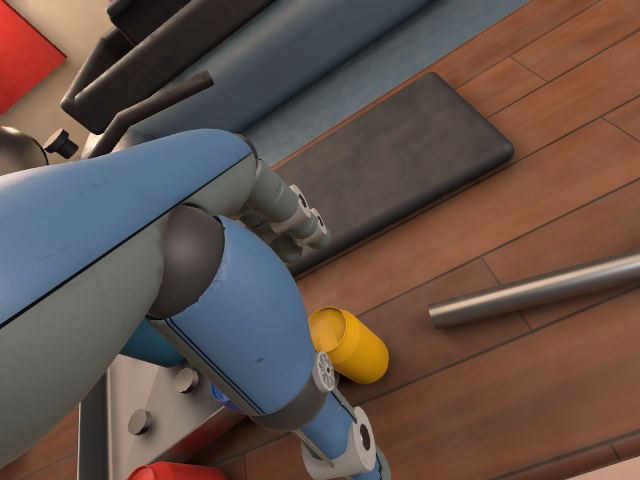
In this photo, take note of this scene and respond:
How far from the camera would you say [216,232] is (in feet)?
0.391

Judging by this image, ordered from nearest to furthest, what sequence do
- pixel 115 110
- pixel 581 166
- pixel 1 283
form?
pixel 1 283
pixel 581 166
pixel 115 110

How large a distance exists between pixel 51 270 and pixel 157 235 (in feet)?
0.102

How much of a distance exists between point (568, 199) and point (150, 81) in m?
1.524

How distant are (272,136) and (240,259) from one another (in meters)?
1.383

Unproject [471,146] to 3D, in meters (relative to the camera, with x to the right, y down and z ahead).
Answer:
(0.160, -0.099, 0.381)

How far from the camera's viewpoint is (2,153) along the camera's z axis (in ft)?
4.931

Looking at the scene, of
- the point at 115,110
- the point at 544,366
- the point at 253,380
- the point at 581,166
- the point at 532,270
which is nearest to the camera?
the point at 253,380

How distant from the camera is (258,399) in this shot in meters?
0.133

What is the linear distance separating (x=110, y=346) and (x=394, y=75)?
132.7 cm

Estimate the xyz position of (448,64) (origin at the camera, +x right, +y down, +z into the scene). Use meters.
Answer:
(0.182, -0.249, 0.511)

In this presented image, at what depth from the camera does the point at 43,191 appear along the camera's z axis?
83mm

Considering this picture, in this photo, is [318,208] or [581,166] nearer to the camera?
[581,166]

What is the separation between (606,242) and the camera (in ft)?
0.956

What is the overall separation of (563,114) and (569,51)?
10.2 cm

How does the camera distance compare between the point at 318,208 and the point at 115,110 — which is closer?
the point at 318,208

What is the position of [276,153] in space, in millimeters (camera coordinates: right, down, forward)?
(-162, -322, 1344)

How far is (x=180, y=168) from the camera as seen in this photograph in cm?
12.5

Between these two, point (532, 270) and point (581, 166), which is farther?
point (581, 166)

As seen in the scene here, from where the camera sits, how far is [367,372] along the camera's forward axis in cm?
29.5

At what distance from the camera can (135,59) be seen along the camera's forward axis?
1352 mm

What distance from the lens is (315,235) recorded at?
11.53 inches

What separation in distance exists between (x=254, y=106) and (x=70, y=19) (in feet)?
7.023
